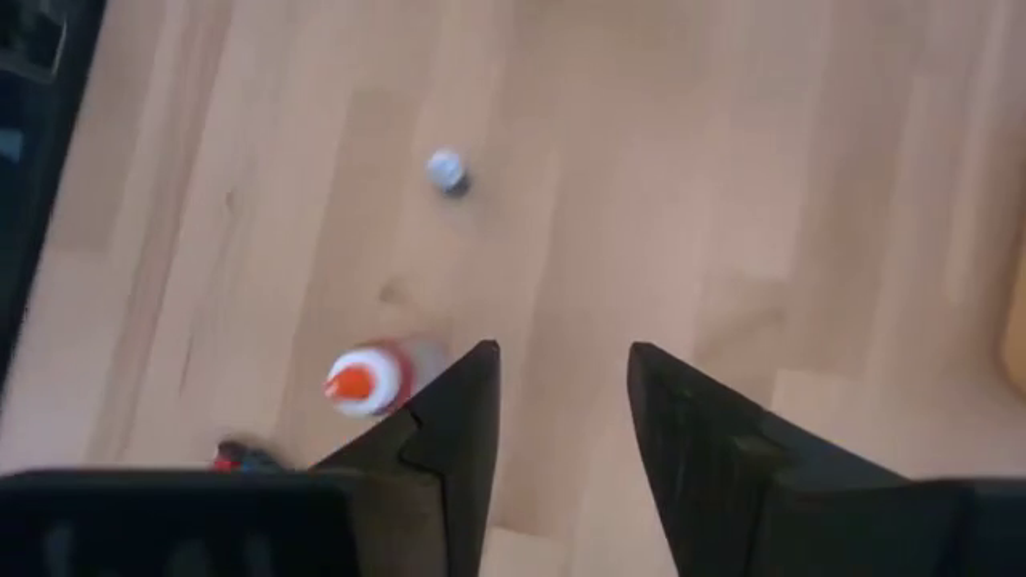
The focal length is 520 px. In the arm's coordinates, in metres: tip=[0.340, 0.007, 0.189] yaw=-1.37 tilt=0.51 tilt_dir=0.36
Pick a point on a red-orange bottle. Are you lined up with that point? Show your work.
Red-orange bottle: pixel (372, 380)
Spot straight below the gripper: (562, 368)
Offset right in the picture ≈ -0.080 m
Offset up in the picture ≈ -0.005 m
Picture right, in the arm's axes = (cos(yaw), sin(yaw)) = (cos(-1.37), sin(-1.37)) = (0.199, -0.980)
Picture up, in the arm's axes = (-sin(yaw), cos(yaw)) = (0.980, 0.199)
Move = offset right × picture right + offset up × picture up = -0.080 × (0.199, -0.980) + (-0.005) × (0.980, 0.199) = (-0.021, 0.077) m
Target = tip + move = (0.340, 0.007) + (-0.021, 0.077) = (0.319, 0.084) m
Distance to move = √((-0.021)² + 0.077²) = 0.080 m
Lined up (within 0.02 m)? 0.080 ≥ 0.02, so no
